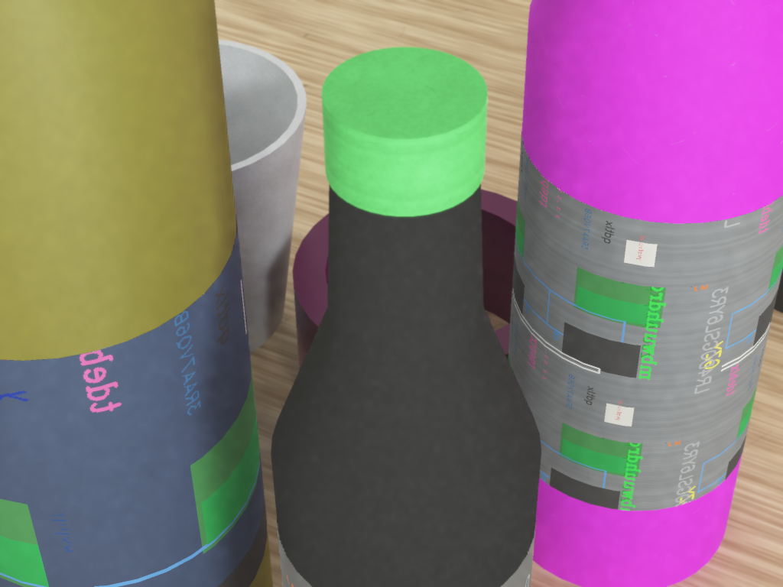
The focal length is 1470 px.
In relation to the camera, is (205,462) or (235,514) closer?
(205,462)

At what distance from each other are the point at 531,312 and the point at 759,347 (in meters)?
0.066

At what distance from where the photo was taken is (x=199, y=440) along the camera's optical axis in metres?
0.367

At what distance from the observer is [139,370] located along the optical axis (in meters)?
0.339

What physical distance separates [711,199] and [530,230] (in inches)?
2.21

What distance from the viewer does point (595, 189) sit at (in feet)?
1.220

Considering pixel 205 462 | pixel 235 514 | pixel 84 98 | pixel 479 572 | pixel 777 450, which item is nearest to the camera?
pixel 84 98

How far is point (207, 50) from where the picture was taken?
316 millimetres

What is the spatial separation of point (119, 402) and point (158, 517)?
0.043 meters

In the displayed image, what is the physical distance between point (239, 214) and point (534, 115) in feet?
0.484

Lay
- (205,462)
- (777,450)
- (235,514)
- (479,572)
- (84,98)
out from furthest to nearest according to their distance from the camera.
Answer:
(777,450) → (235,514) → (205,462) → (479,572) → (84,98)

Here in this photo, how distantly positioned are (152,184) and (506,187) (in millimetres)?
333

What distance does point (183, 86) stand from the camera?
0.308 m

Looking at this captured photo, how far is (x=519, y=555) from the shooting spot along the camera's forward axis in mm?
327

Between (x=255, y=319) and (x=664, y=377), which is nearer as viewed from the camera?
(x=664, y=377)

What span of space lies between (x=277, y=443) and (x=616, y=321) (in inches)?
4.53

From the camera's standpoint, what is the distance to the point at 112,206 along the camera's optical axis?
1.011 ft

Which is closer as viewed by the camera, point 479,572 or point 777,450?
point 479,572

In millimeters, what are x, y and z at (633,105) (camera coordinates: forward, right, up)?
(351, 58, 45)

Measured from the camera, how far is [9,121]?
286mm

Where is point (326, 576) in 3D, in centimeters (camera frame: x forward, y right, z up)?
(32.0, -1.4, -6.1)

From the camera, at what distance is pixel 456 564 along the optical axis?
31.1cm

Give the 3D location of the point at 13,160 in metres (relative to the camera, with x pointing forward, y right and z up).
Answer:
(0.292, -0.075, 0.026)
